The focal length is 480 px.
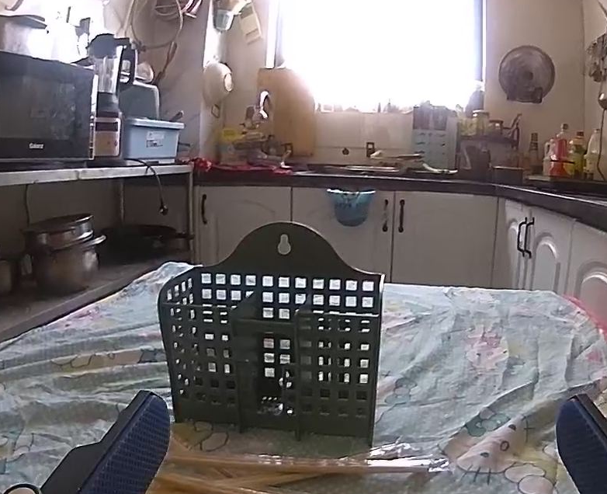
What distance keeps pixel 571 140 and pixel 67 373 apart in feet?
6.738

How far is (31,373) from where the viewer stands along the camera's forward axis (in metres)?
0.454

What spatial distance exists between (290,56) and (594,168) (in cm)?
165.8

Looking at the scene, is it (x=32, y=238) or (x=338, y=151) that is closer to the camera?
(x=32, y=238)

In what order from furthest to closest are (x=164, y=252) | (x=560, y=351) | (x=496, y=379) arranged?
(x=164, y=252) → (x=560, y=351) → (x=496, y=379)

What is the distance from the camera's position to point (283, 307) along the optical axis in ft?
1.383

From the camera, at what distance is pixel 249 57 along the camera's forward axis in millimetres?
2408

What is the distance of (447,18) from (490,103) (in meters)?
0.552

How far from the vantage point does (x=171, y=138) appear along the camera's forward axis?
6.112 ft

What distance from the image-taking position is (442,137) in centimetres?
226.2

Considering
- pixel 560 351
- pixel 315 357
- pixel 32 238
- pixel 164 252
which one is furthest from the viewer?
pixel 164 252

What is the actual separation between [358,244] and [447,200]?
394mm

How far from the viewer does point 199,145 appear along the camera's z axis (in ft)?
7.334

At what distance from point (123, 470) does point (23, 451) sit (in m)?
0.319

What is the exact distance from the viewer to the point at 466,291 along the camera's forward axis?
0.775 meters

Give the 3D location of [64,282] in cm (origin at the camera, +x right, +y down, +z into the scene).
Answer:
(-69.0, 9.3, 124.8)

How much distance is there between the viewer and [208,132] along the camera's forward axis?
2.320m

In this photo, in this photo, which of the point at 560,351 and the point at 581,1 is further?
the point at 581,1

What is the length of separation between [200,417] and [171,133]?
1.654m

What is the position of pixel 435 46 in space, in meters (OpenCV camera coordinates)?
(0.676, -1.077, 2.311)

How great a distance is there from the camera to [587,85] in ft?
6.562

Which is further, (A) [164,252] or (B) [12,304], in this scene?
(A) [164,252]

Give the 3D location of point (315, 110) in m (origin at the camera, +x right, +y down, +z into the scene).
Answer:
(0.052, -0.704, 2.403)
